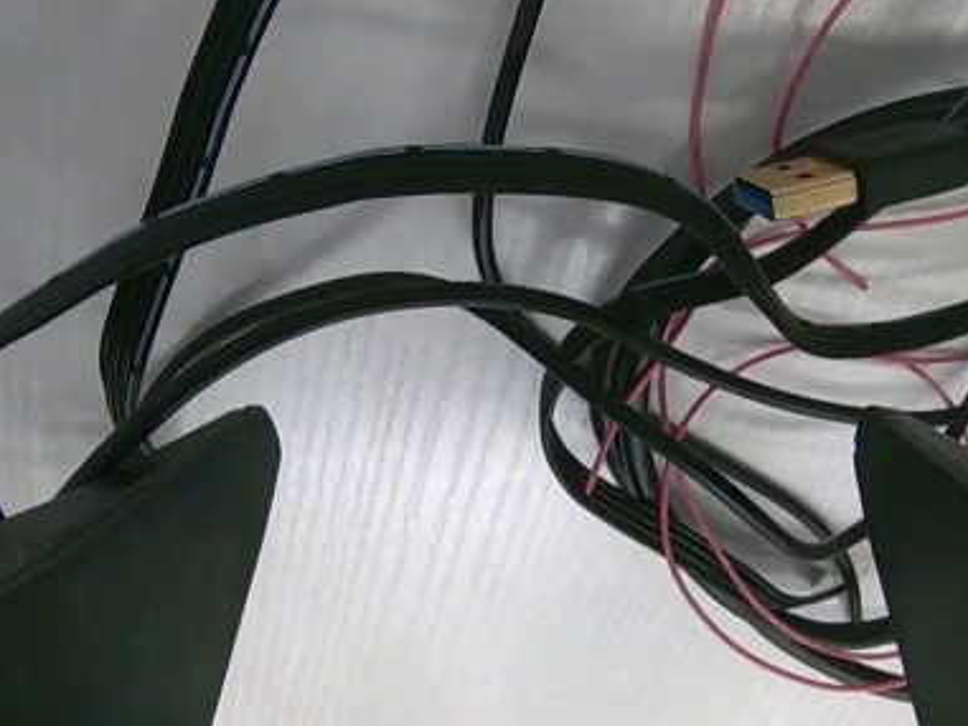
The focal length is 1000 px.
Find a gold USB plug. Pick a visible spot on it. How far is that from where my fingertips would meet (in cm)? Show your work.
Where the fingertips would meet: at (561, 430), depth: about 14.9 cm
Gold USB plug: at (796, 186), depth: about 14.3 cm
Forward = object depth - fingertip depth = 14.3 - 14.9 = -0.6 cm
Right of the fingertips: about 3.4 cm
Down from the fingertips: about -3.6 cm
Distance = sqrt(forward^2 + right^2 + down^2) = sqrt((-0.6)^2 + 3.4^2 + (-3.6)^2) = 5.0 cm
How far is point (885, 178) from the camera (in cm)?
14.7
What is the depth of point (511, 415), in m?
0.18
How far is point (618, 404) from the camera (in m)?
0.17
